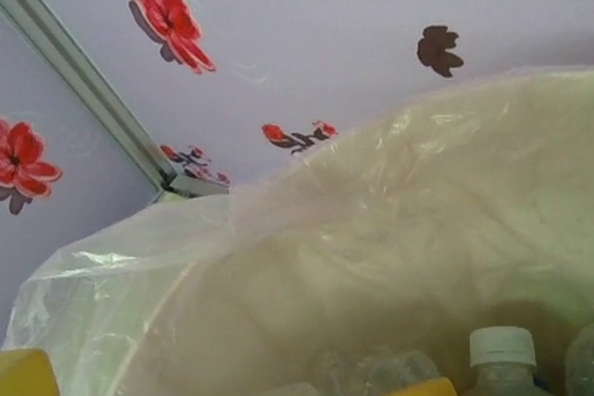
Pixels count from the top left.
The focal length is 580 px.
Question: If someone blew on the bin @ 519,219 from the side facing the middle of the photo, which way would it drift in the image, right or left?
[A] right
[B] left
Answer: A

Question: If the left half of the photo were blacked out, could you still see the part of the bin @ 519,219?
[A] no
[B] yes
Answer: B

